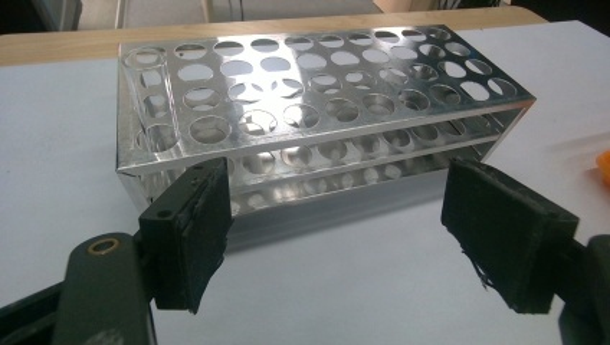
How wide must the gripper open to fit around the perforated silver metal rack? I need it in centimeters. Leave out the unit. 11.1
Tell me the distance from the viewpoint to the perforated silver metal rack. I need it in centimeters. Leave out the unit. 17.1
